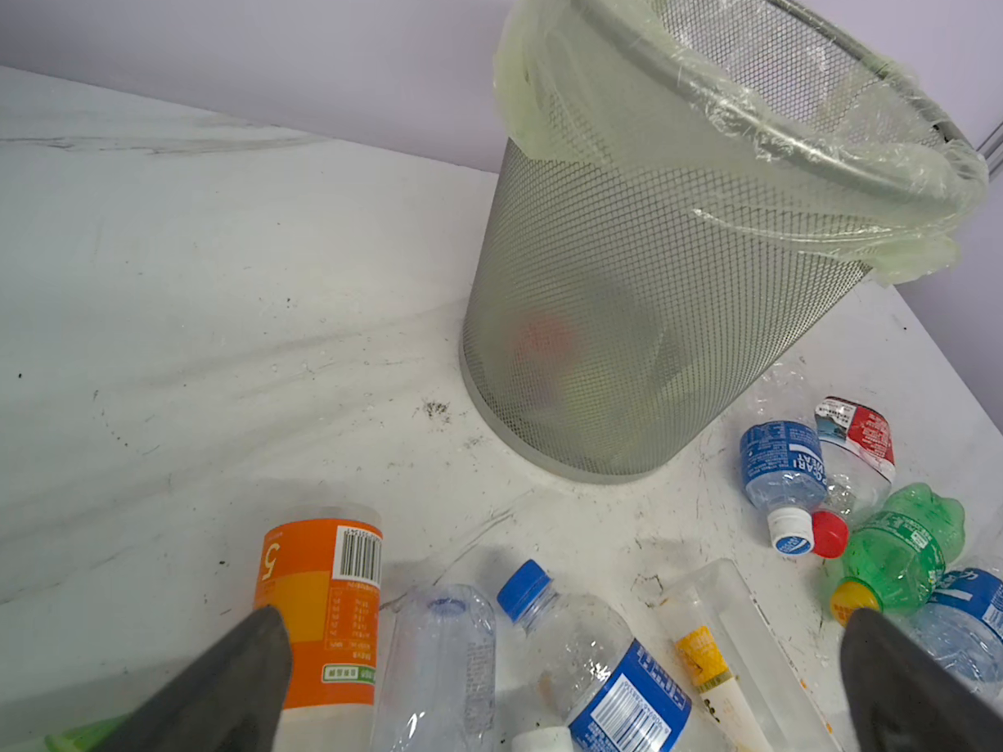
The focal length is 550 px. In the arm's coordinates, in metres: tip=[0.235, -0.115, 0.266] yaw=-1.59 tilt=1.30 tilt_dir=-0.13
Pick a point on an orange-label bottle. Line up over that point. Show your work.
Orange-label bottle: pixel (323, 609)
Where the gripper would land: below the picture
Gap right in the picture: about -0.049 m
Gap up in the picture: about 0.068 m
Picture right, in the arm's axes = (cos(yaw), sin(yaw)) = (cos(-1.59), sin(-1.59)) = (-0.019, -1.000)
Picture up, in the arm's axes = (-sin(yaw), cos(yaw)) = (1.000, -0.019)
Move = gap right * picture right + gap up * picture up = -0.049 * (-0.019, -1.000) + 0.068 * (1.000, -0.019) = (0.069, 0.048) m
Goal = tip + move = (0.235, -0.115) + (0.069, 0.048) = (0.304, -0.067) m
Length of the move = sqrt(0.069^2 + 0.048^2) = 0.084 m
Lined up already (within 0.02 m)? 0.084 >= 0.02, so no
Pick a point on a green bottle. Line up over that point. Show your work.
Green bottle: pixel (896, 551)
Where the gripper would land: below the picture
Gap right in the picture: about 0.340 m
Gap up in the picture: about 0.162 m
Picture right, in the arm's axes = (cos(yaw), sin(yaw)) = (cos(-1.59), sin(-1.59)) = (-0.019, -1.000)
Picture up, in the arm's axes = (-sin(yaw), cos(yaw)) = (1.000, -0.019)
Move = gap right * picture right + gap up * picture up = 0.340 * (-0.019, -1.000) + 0.162 * (1.000, -0.019) = (0.156, -0.343) m
Goal = tip + move = (0.235, -0.115) + (0.156, -0.343) = (0.391, -0.458) m
Length of the move = sqrt(0.156^2 + (-0.343)^2) = 0.377 m
Lined up already (within 0.02 m)? 0.377 >= 0.02, so no
